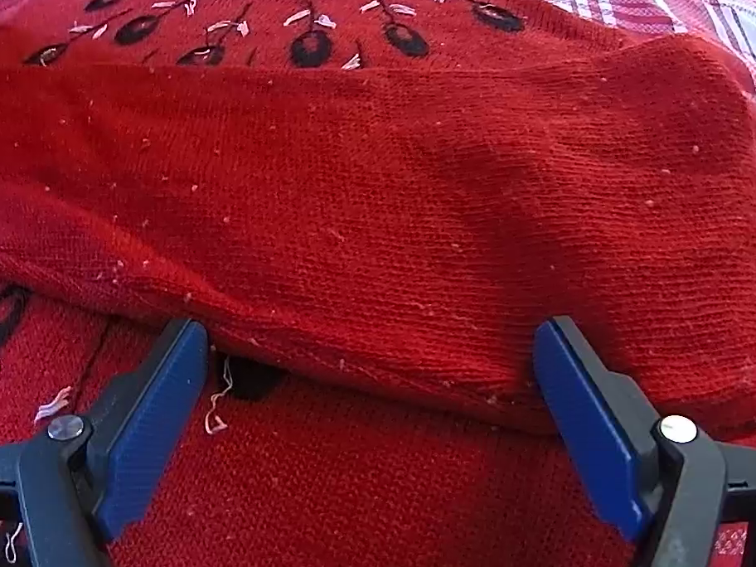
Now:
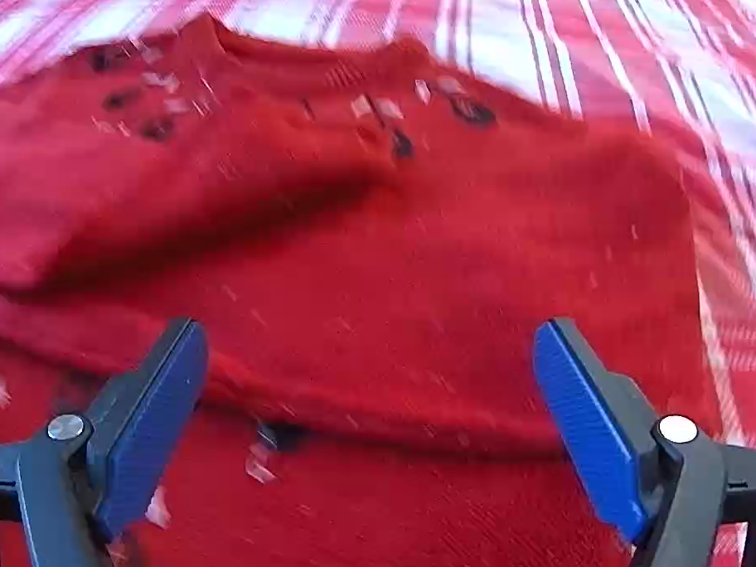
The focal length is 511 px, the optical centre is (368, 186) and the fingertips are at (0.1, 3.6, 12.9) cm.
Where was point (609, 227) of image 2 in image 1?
[665, 140]
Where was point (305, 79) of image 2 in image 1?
out of view
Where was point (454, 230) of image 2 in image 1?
[477, 136]
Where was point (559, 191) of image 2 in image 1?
[603, 97]
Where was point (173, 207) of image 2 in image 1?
[149, 106]
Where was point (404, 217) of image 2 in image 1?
[418, 118]
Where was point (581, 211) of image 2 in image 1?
[631, 121]
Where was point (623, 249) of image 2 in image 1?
[683, 165]
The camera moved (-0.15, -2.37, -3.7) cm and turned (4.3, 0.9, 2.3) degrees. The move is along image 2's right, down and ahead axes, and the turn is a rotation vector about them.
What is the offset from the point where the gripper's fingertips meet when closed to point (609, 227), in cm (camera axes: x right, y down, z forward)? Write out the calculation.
Same point in image 1: (665, 140)
Lens distortion: too large to triangulate
Depth by eye ≈ 18.4 cm
Right of the camera ≈ 9.4 cm
Down from the camera ≈ 1.6 cm
Offset = (right, down, depth) − fingertips = (9.4, 1.6, 18.4) − (0.1, 3.6, 12.9) = (9.3, -2.0, 5.5) cm
Between the fingers? no
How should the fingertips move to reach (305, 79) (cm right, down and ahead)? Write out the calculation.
Same point in image 1: out of view, so can't triangulate
Depth by eye ≈ 29.4 cm
Right of the camera ≈ -3.7 cm
Down from the camera ≈ -6.3 cm
Offset = (right, down, depth) − fingertips = (-3.7, -6.3, 29.4) − (0.1, 3.6, 12.9) = (-3.8, -9.9, 16.5) cm
Between the fingers? no
